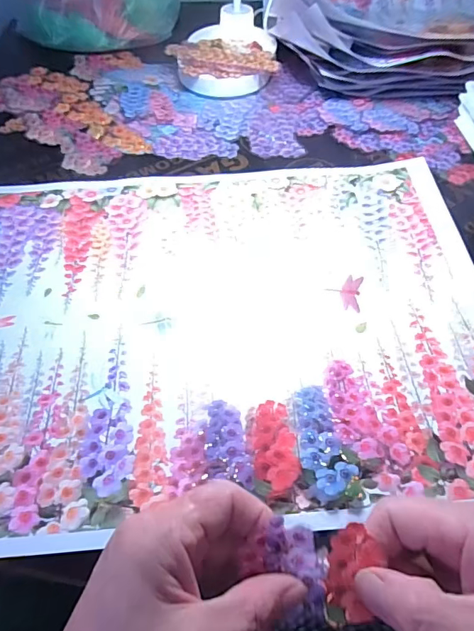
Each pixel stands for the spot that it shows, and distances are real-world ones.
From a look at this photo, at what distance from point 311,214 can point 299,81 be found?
0.24 meters

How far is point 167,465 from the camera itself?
0.963ft

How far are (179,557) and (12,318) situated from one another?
25.8cm

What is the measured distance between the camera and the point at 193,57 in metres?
0.55

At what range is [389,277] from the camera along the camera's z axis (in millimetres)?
385

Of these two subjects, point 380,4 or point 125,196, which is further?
point 380,4

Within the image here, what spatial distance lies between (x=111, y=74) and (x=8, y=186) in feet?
0.76

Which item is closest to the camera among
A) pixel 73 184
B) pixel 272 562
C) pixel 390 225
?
pixel 272 562

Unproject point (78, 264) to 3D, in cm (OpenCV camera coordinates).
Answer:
(-14.0, -4.5, 40.0)

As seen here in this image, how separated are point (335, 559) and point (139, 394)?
0.17 m

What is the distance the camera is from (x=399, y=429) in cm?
30.7

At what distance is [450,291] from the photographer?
1.235 feet

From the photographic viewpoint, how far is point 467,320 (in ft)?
1.18

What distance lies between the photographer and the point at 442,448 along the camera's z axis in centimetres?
30.0

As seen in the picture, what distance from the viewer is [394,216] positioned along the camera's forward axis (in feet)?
1.41

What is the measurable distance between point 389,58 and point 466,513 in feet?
1.57

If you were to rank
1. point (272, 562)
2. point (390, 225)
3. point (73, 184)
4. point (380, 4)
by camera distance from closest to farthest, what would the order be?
point (272, 562)
point (390, 225)
point (73, 184)
point (380, 4)

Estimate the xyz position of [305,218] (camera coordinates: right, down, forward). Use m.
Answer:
(0.065, -0.093, 0.430)

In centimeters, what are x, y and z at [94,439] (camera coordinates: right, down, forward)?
(-9.6, 8.3, 30.5)

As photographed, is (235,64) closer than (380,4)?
Yes

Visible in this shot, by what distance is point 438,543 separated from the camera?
0.640ft

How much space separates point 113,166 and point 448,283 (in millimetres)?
351

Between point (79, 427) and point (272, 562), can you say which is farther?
point (79, 427)
